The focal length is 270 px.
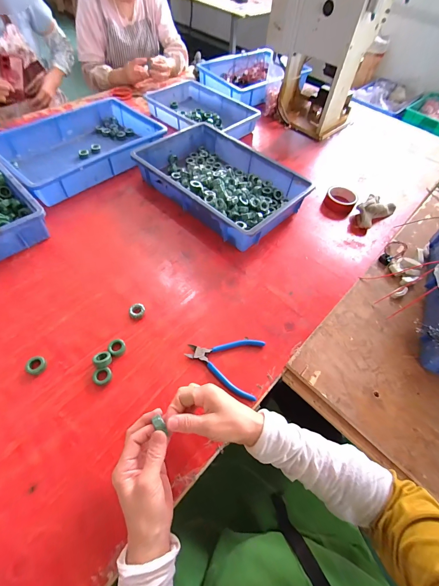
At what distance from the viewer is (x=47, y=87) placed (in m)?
1.110

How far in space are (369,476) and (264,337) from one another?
10.50 inches

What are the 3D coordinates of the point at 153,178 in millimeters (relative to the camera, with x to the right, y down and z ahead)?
(-180, -311, 735)

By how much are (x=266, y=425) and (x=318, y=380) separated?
19.5cm

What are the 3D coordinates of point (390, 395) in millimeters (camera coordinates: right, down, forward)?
(310, 186, 487)

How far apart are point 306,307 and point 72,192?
674 mm

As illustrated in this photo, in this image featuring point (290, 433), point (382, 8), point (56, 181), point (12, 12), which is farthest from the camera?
point (12, 12)

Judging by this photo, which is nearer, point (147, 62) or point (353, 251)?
point (353, 251)

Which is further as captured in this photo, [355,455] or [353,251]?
[353,251]

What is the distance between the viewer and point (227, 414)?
13.40 inches

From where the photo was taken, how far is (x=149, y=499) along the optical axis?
0.307m

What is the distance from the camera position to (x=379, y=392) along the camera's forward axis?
0.491 metres

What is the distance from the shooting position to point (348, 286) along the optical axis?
62.0 cm

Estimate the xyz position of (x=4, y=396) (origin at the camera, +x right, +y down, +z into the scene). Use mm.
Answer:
(-360, 173, 451)

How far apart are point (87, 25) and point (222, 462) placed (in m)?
1.671

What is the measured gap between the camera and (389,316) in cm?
58.2

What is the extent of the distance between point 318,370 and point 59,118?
3.342 feet

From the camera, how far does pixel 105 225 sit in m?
0.682

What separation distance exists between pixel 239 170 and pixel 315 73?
2.316 ft

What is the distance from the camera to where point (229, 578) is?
0.395 metres

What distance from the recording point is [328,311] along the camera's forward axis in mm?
582

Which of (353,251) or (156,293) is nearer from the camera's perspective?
(156,293)

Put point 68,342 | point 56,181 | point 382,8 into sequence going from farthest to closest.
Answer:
point 382,8 → point 56,181 → point 68,342
